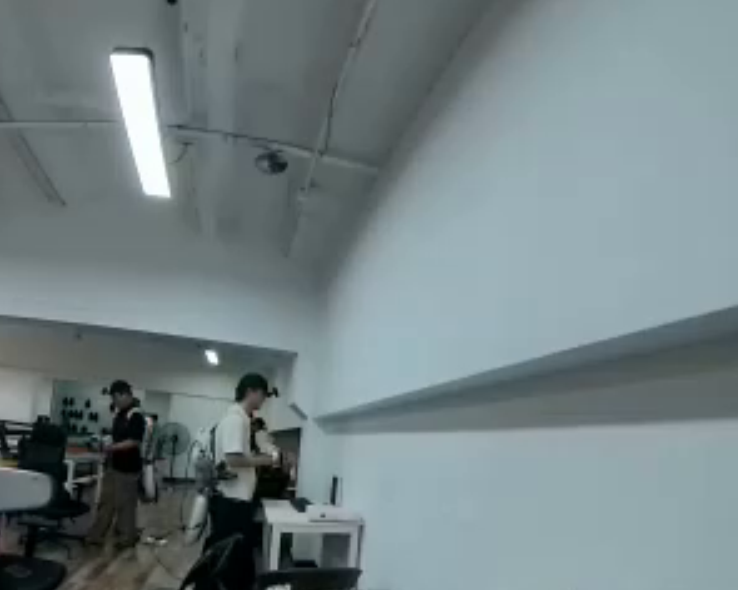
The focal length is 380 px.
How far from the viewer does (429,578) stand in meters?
1.24

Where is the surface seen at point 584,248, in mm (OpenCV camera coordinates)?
(479, -125, 818)

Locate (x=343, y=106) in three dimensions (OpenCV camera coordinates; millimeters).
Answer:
(-141, -1096, 2225)

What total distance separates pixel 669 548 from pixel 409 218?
1.72 meters

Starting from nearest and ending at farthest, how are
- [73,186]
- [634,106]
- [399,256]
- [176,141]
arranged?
[634,106] → [399,256] → [176,141] → [73,186]

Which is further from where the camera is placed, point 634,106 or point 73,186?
point 73,186

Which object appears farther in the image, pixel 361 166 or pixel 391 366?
pixel 361 166

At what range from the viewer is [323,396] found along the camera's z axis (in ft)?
10.03

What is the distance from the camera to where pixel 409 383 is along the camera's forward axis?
1536 mm

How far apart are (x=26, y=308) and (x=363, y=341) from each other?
321.0 cm

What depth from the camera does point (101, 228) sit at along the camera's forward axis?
3.33 metres

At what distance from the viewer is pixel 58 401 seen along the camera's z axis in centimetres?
436.2

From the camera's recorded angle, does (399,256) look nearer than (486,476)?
No

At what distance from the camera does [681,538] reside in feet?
1.69

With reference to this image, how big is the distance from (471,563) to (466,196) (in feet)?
4.37

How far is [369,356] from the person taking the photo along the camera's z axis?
2123 millimetres

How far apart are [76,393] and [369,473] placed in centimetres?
473.2

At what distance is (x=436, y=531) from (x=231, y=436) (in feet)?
5.06

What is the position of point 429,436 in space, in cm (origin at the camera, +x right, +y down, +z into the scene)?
(27.1, 61.6, 158.7)

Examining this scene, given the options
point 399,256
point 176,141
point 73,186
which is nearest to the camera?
point 399,256

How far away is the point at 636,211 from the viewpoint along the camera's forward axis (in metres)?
0.70

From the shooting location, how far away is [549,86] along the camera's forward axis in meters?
1.07

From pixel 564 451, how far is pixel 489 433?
34.3 centimetres
